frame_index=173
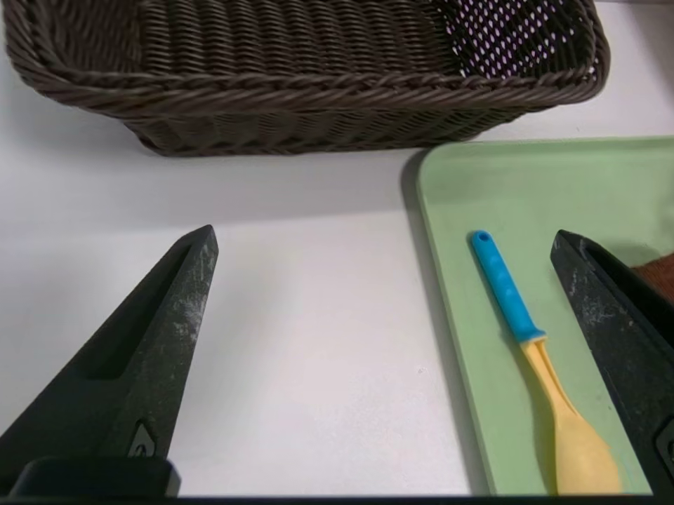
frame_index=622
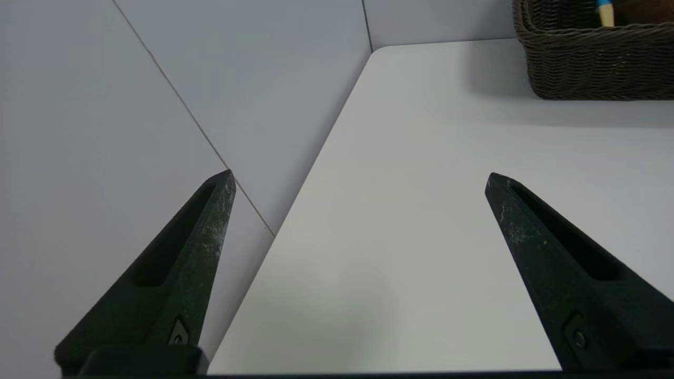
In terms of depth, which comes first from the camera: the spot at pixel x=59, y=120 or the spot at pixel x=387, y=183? the spot at pixel x=59, y=120
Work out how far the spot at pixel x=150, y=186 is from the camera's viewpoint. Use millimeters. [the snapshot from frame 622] approximately 248 mm
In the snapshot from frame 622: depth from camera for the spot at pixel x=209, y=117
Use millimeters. approximately 292 mm
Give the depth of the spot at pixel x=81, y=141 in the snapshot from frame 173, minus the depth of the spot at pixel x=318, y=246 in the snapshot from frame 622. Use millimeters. -66 mm
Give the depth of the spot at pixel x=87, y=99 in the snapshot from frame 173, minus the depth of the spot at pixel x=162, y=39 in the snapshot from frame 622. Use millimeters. -53 mm
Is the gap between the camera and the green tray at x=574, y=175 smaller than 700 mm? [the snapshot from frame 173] yes
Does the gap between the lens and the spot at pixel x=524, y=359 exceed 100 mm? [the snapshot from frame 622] yes
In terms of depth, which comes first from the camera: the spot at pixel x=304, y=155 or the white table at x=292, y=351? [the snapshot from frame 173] the white table at x=292, y=351
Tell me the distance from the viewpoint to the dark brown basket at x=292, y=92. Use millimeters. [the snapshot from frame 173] approximately 204 mm
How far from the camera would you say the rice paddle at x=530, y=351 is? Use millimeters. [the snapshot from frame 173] approximately 266 mm
